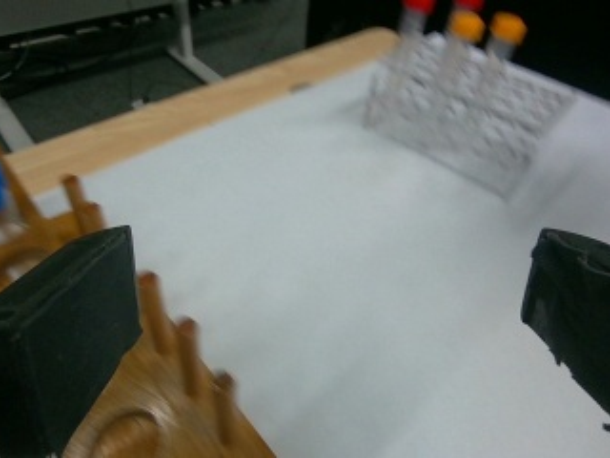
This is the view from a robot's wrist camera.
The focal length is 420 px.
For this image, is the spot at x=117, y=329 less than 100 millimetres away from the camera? Yes.
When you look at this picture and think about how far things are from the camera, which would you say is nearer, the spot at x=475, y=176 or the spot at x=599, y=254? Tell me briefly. The spot at x=599, y=254 is closer.
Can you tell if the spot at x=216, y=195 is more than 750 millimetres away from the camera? No.
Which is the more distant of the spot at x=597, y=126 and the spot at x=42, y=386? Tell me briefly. The spot at x=597, y=126 is farther.
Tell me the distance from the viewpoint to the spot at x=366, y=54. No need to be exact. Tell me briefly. It's roughly 595 millimetres from the lens.
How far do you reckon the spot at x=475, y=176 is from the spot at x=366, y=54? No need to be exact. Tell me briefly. roughly 304 millimetres
